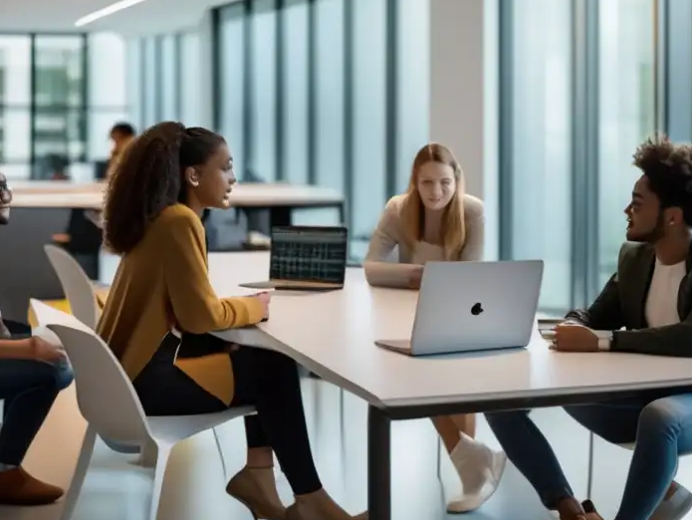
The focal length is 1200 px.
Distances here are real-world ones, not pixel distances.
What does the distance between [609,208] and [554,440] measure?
300 centimetres

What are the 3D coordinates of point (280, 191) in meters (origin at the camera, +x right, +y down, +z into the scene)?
(-0.41, -0.43, 7.47)

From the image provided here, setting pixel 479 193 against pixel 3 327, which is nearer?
pixel 3 327

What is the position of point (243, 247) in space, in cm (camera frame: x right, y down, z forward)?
(-57, -7, 664)

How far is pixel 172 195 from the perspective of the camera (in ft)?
10.7

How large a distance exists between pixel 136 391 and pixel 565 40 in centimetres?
529

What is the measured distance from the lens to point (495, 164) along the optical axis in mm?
8481

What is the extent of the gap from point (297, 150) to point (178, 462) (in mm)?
7579

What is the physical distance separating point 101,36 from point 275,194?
32.4ft

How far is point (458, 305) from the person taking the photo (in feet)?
8.90

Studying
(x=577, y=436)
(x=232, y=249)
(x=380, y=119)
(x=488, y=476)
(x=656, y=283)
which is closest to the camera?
(x=656, y=283)

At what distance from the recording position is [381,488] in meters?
2.39

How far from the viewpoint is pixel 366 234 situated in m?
10.4

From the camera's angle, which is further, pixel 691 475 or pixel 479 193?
pixel 479 193

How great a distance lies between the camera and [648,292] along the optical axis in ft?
10.4

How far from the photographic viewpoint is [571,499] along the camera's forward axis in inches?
119

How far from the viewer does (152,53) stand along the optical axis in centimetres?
1616

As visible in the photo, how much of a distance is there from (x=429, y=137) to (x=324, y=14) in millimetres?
2456

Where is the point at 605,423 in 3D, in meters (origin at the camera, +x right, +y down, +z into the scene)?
(0.68, 0.43, 3.17)

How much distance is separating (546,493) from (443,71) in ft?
19.9

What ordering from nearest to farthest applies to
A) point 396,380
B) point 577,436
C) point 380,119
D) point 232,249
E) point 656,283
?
point 396,380, point 656,283, point 577,436, point 232,249, point 380,119

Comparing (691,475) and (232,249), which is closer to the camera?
(691,475)

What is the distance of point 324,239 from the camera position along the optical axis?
13.1 feet
